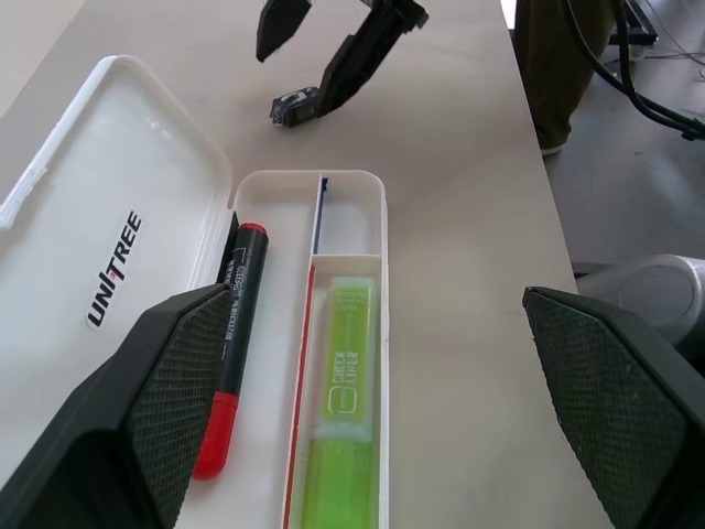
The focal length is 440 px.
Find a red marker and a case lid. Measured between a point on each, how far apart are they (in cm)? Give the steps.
Red marker: at (243, 276), depth ≈ 20.9 cm
Case lid: at (116, 217), depth ≈ 16.5 cm
Difference across the image ≈ 4.5 cm
Depth difference = 20.9 − 16.5 = 4.4 cm
Straight-line distance = √(difference across the image² + depth difference²) = √(4.5² + 4.4²) = 6.3 cm
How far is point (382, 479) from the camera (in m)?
0.169
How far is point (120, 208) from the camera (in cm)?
16.7
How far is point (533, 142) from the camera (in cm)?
26.7
